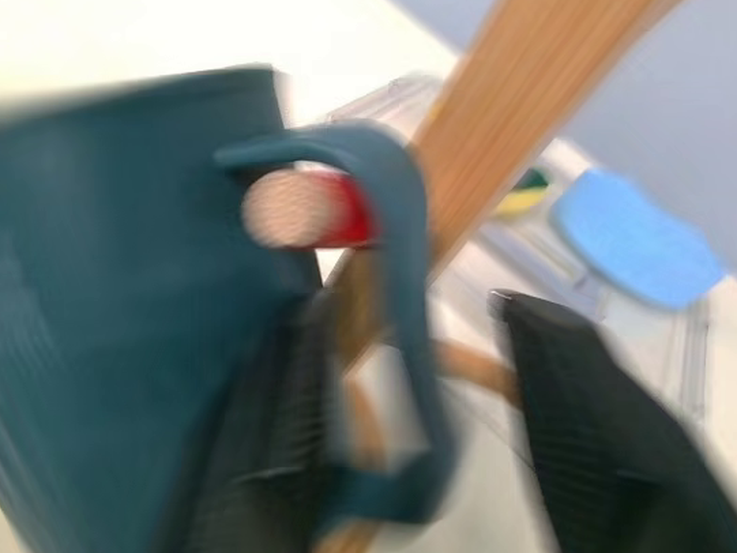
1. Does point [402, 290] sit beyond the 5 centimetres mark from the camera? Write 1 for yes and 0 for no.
1
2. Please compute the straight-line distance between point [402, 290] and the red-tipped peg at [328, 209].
1.7 centimetres.
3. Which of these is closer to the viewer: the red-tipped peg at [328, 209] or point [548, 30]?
The red-tipped peg at [328, 209].
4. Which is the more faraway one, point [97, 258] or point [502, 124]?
Point [502, 124].
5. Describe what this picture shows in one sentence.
A dark teal mug hangs by its handle on a red-banded wooden peg of a wooden stand, with black gripper fingers in the foreground and a light blue object and a yellow and green item blurred in the background.
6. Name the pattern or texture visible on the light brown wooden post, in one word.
Grain
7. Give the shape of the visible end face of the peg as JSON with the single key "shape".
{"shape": "round"}
